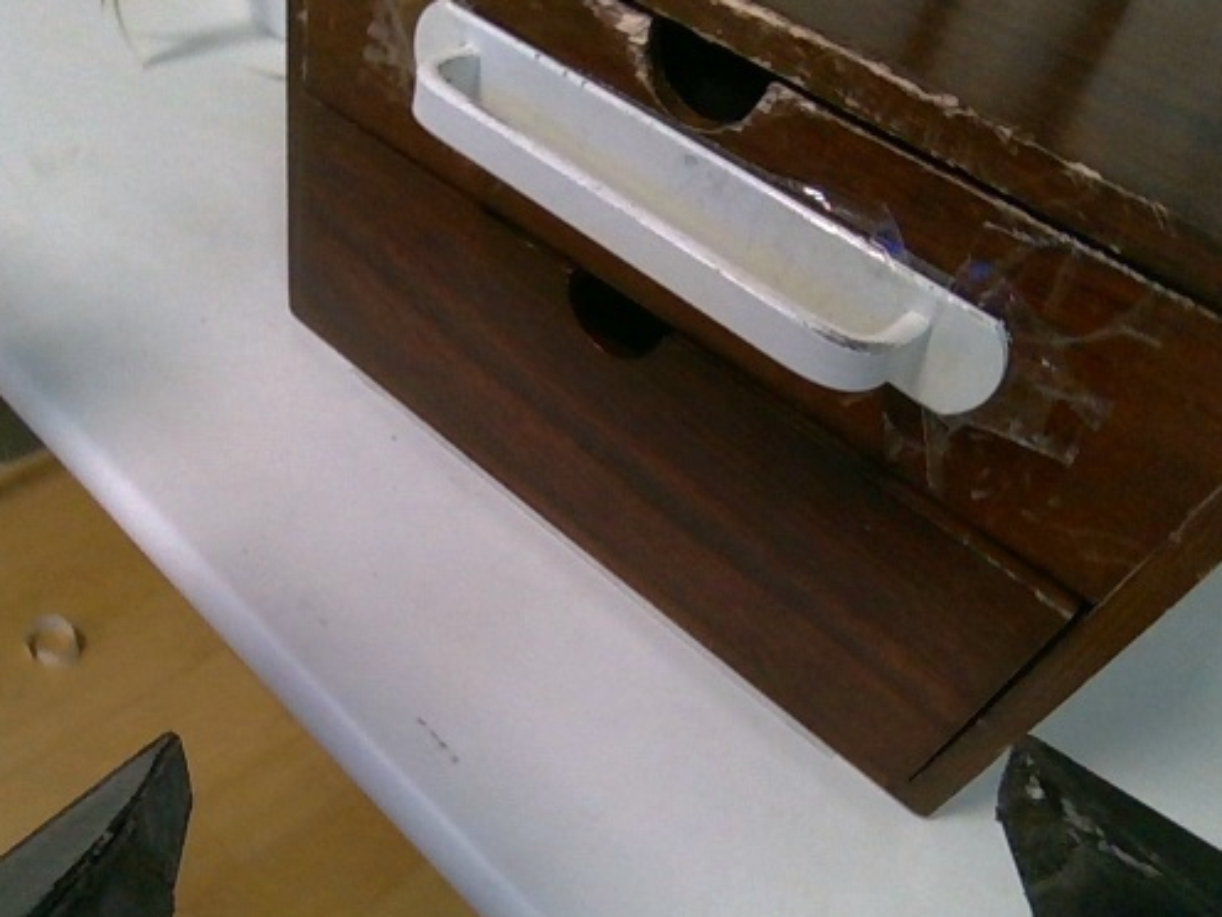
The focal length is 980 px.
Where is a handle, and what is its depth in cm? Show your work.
Position in the image: (693, 210)
Endpoints: (417, 72), (994, 393)
Apparent span = sqrt((994 - 417)**2 + (393 - 72)**2) = 660 px
Physical span ~ 18.5 cm
Distance from the camera = focal length * physical span / apparent span = 980 * 18.5 / 660 = 27.5 cm
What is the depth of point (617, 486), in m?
0.36
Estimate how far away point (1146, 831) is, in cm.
8.1
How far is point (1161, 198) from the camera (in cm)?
20.8
